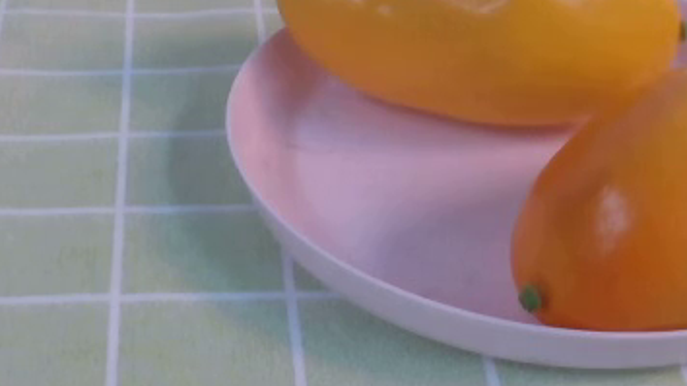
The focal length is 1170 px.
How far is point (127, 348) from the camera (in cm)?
30.7
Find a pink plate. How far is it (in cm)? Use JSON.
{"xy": [379, 216], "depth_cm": 34.3}
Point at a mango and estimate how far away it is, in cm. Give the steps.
Pixel: (476, 14)
Edge pixels: (284, 19), (680, 19)
Size in pixels = 680 - 284 = 396 px
Physical size ≈ 11.5 cm
Distance from the camera = focal length × physical size / size in pixels = 1170 × 11.5 / 396 = 34.0 cm
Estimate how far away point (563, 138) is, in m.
0.367
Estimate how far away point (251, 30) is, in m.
0.432
